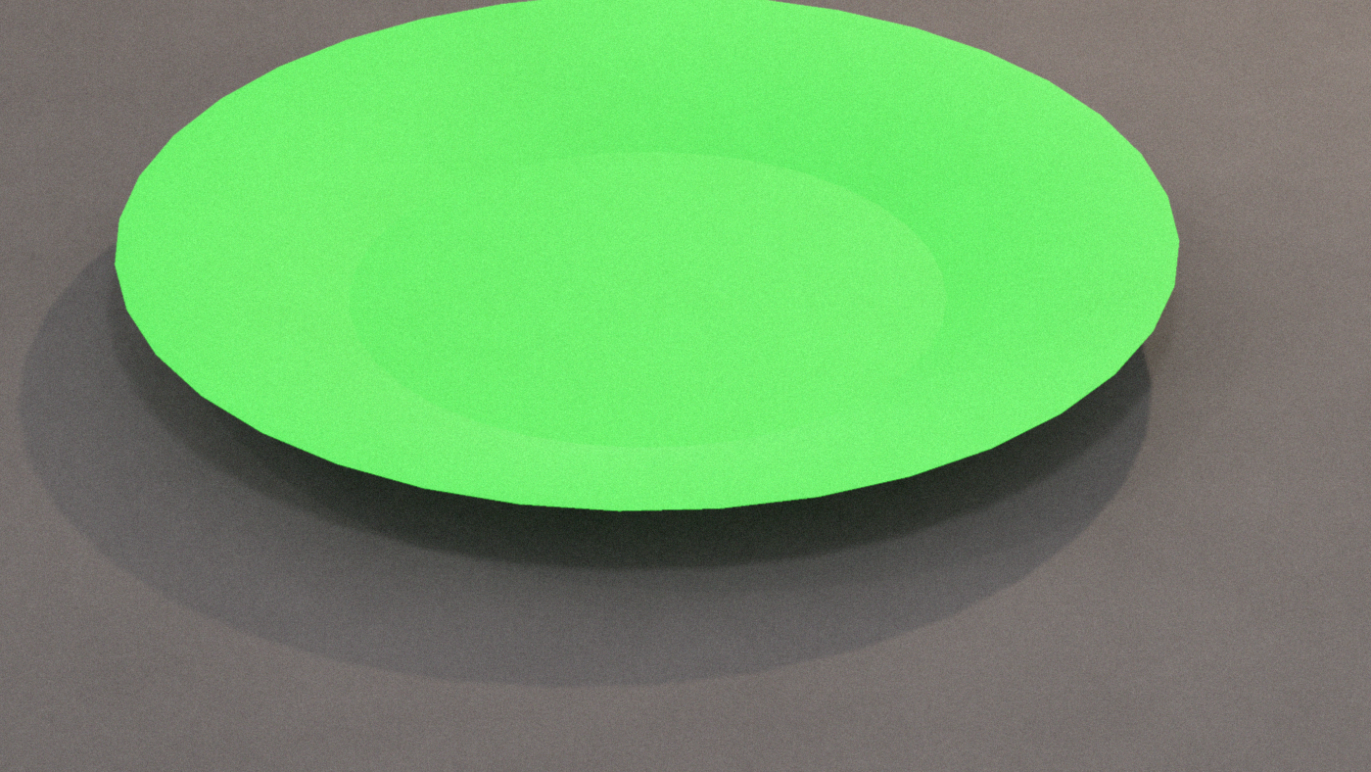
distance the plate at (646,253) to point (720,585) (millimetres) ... 103
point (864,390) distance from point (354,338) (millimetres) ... 89
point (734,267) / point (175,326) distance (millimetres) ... 103
